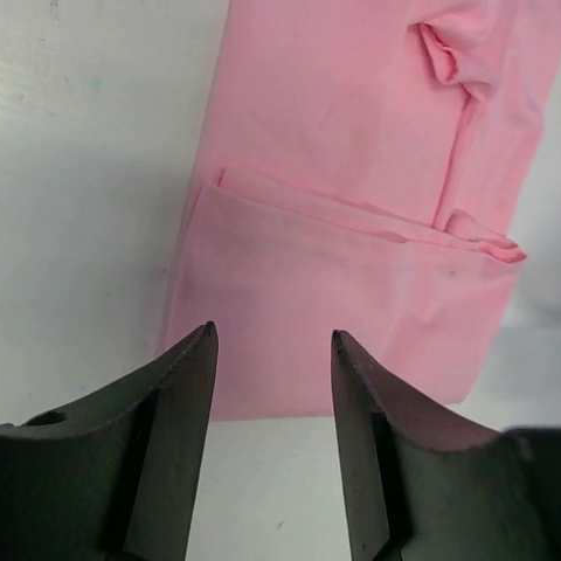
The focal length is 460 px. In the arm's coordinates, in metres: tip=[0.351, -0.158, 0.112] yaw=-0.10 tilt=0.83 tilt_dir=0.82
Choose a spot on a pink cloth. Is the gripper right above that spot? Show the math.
Pink cloth: at (372, 133)
Where the gripper would land: (171, 275)
Gap right in the picture: about 0.123 m
Gap up in the picture: about 0.073 m
Picture right, in the arm's axes = (cos(yaw), sin(yaw)) = (cos(-0.10), sin(-0.10)) = (0.995, -0.100)
Picture up, in the arm's axes = (-sin(yaw), cos(yaw)) = (0.100, 0.995)
Move = gap right * picture right + gap up * picture up = 0.123 * (0.995, -0.100) + 0.073 * (0.100, 0.995) = (0.130, 0.060) m
New position = tip + move = (0.351, -0.158) + (0.130, 0.060) = (0.481, -0.098) m
Length of the move = sqrt(0.130^2 + 0.060^2) = 0.143 m
Lined up (within 0.02 m)? 0.143 >= 0.02, so no
